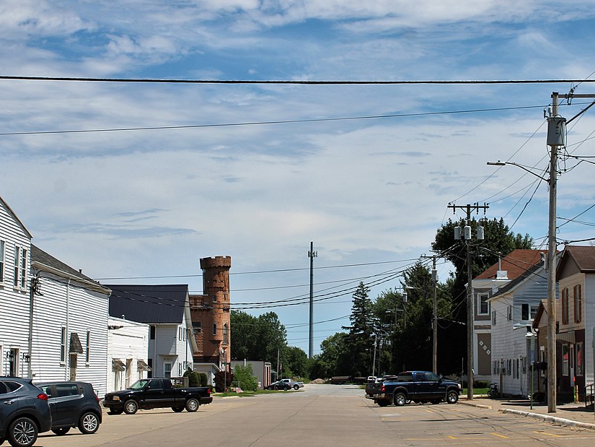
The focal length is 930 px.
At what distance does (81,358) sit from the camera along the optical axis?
1887 inches

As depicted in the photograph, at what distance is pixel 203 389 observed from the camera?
45.4 meters

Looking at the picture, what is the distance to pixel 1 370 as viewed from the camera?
36.0 m

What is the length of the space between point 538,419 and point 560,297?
19.4 m

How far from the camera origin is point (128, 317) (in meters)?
79.2

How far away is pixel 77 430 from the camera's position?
31.0 metres

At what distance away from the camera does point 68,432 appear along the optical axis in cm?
2937

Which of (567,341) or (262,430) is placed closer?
(262,430)

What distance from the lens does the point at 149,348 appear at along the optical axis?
7445 cm

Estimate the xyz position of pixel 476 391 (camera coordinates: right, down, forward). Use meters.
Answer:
(13.81, 12.92, 71.28)

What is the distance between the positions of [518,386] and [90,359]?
86.5ft

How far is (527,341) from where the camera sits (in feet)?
177

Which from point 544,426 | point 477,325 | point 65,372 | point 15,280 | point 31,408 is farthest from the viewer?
point 477,325

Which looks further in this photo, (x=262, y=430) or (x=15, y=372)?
(x=15, y=372)

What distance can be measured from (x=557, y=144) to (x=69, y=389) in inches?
737

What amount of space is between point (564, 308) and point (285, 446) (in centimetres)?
2928

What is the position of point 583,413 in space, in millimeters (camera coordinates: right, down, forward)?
(10154, 6728, 32596)

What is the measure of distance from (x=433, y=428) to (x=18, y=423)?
12.1 m

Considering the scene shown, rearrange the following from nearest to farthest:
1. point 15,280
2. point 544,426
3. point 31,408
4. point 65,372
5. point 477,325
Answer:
1. point 31,408
2. point 544,426
3. point 15,280
4. point 65,372
5. point 477,325

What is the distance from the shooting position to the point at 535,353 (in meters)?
52.4

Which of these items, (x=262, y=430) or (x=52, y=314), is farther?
(x=52, y=314)

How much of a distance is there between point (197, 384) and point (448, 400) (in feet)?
96.7

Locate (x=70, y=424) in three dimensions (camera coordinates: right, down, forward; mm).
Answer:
(-6637, 5886, 27544)
